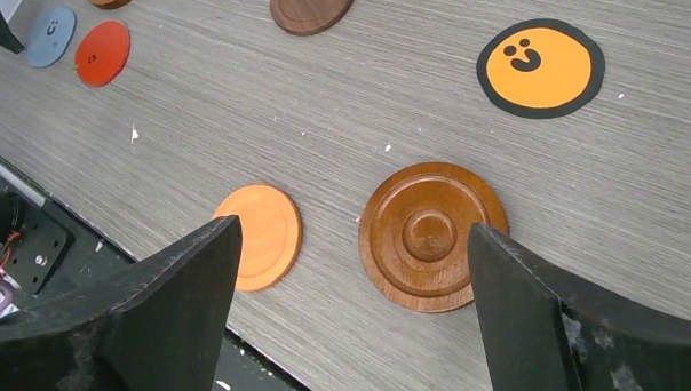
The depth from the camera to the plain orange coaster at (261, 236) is 0.416 metres.
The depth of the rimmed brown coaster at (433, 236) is 0.358 metres.
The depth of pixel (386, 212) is 0.374 metres.
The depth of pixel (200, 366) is 0.118 metres.
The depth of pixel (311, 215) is 0.409 metres.
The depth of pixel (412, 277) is 0.354 metres.
